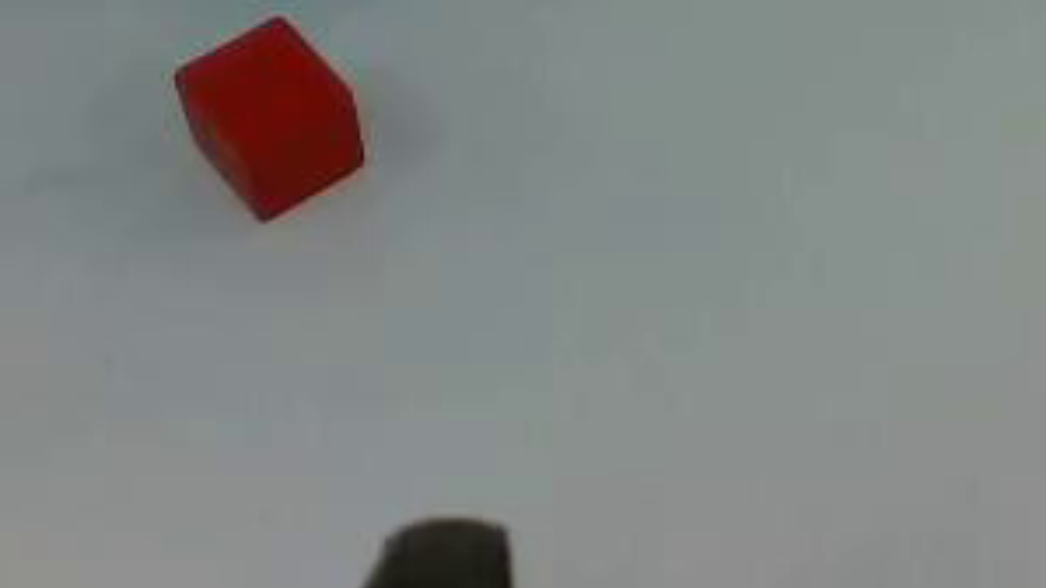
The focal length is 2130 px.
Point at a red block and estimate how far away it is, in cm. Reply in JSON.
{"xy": [271, 113], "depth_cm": 46.4}
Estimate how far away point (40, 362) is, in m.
0.455
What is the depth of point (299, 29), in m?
0.515
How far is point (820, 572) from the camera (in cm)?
41.8
